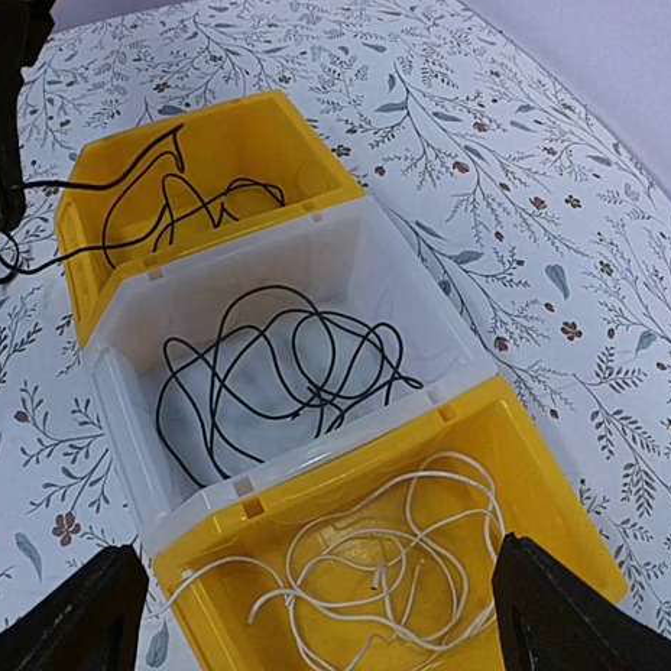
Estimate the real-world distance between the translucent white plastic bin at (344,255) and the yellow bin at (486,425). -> 12.4 cm.
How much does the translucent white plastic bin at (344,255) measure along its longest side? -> 18.0 cm.
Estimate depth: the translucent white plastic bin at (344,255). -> 27.9 cm.
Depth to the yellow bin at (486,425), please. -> 21.4 cm.
